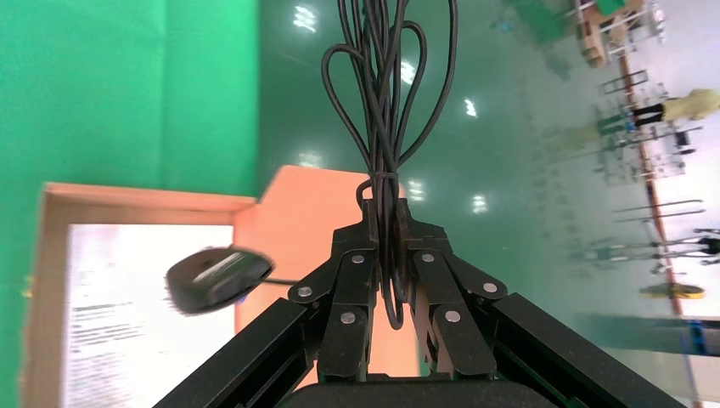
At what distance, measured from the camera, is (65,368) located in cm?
30.8

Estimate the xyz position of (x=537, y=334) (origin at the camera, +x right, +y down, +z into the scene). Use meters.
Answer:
(0.040, 0.029, 0.085)

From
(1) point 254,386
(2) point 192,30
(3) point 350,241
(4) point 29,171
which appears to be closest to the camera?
(1) point 254,386

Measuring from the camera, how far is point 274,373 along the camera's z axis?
8.6cm

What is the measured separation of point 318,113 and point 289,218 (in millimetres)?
211

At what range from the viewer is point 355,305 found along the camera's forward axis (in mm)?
95

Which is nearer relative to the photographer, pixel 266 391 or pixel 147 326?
pixel 266 391

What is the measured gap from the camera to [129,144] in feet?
1.217

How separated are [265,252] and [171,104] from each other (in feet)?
0.642

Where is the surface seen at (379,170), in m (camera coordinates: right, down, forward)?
(0.007, -0.015, 0.145)

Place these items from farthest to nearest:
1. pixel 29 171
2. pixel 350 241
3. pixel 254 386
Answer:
pixel 29 171 → pixel 350 241 → pixel 254 386

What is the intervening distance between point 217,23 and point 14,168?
0.915 ft

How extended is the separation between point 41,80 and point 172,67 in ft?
0.403

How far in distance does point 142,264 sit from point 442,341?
0.363m

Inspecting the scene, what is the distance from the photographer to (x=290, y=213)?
42.0 centimetres

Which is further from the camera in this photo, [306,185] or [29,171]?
[306,185]

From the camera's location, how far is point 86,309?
0.324 meters

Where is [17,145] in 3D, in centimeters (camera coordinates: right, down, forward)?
(-28.9, -5.2, 30.7)

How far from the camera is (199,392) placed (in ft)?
0.233

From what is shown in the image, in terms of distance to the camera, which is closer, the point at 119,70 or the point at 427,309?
the point at 427,309

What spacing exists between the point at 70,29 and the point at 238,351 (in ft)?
1.381

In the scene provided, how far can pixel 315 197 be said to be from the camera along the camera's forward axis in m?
0.445

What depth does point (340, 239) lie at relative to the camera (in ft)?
0.429
